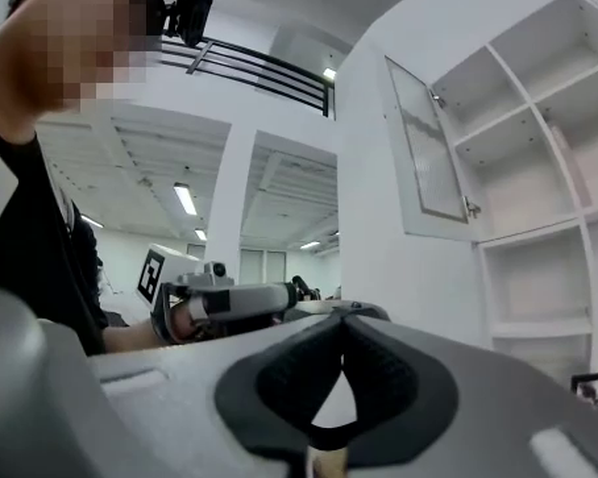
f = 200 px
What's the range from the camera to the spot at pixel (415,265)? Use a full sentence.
The distance from the camera to the spot at pixel (415,265) comes out to 85.4 cm.

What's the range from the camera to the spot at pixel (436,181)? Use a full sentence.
The distance from the camera to the spot at pixel (436,181) comes out to 38.3 cm.

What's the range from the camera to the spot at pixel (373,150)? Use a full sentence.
The distance from the camera to the spot at pixel (373,150) comes out to 125.4 cm.

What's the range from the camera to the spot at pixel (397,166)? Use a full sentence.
The distance from the camera to the spot at pixel (397,166) comes out to 34.0 cm.

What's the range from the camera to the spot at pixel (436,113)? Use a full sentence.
The distance from the camera to the spot at pixel (436,113) comes out to 48.1 cm.

